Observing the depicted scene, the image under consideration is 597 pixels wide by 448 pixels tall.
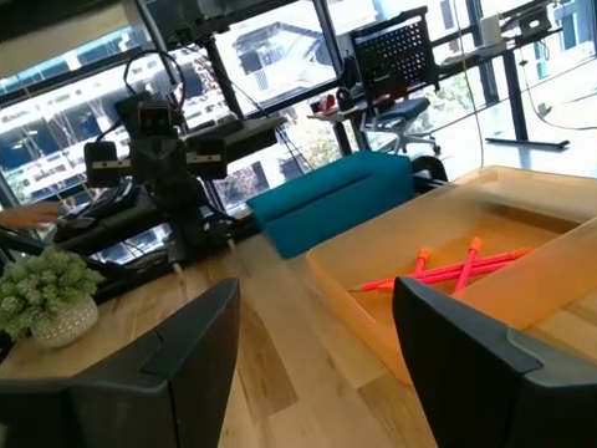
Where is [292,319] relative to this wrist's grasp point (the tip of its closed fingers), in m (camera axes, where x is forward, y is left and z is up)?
(0.352, 0.014, -0.090)

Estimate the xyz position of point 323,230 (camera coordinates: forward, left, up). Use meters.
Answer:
(0.623, -0.039, -0.011)

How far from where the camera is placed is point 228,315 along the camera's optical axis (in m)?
0.087

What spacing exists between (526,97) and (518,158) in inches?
39.99

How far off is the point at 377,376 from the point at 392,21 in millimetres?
2571

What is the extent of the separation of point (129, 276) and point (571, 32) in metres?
4.914

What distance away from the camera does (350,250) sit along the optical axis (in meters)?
0.465

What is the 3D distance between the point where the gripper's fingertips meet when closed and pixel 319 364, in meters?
0.291

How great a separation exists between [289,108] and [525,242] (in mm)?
3182

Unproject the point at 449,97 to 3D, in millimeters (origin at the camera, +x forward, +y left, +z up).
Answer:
(3691, -1364, 1143)

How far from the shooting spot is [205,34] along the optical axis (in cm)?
138.3

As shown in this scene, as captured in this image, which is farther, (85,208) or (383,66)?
(383,66)

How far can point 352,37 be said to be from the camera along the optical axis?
2.472 m

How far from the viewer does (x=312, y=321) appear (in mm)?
446

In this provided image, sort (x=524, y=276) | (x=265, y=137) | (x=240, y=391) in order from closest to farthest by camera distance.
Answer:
(x=524, y=276) → (x=240, y=391) → (x=265, y=137)

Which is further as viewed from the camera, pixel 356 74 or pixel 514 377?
pixel 356 74

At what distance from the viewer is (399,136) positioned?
142.73 inches

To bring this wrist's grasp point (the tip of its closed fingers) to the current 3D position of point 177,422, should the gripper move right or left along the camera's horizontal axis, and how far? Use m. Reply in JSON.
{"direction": "left", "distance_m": 0.025}

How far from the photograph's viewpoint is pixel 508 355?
0.218 ft

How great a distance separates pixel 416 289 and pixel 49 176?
3.999 metres

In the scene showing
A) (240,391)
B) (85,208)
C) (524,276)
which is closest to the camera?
(524,276)

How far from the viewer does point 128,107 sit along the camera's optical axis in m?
0.599

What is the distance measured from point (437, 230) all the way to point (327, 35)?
128.39 inches

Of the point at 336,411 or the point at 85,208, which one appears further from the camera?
the point at 85,208

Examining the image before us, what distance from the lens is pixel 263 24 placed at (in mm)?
3343

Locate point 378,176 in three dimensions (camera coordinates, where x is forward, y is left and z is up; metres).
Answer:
(0.625, -0.123, 0.073)

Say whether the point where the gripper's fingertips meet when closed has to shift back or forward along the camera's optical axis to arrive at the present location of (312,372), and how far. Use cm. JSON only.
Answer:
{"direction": "forward", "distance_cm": 26.0}
